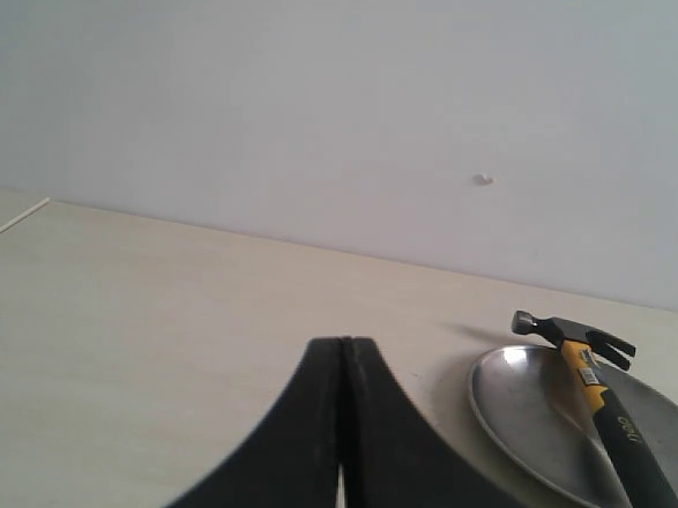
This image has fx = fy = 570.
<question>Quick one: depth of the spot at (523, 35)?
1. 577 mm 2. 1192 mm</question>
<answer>1</answer>
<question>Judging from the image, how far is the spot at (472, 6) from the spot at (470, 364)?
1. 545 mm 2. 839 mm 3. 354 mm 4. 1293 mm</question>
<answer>3</answer>
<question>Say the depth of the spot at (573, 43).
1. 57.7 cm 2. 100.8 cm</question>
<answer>1</answer>
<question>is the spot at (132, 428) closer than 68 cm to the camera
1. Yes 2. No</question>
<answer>1</answer>
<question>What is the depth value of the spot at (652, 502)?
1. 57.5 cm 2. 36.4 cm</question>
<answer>2</answer>
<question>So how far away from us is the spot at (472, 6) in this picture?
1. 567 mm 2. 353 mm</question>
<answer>1</answer>
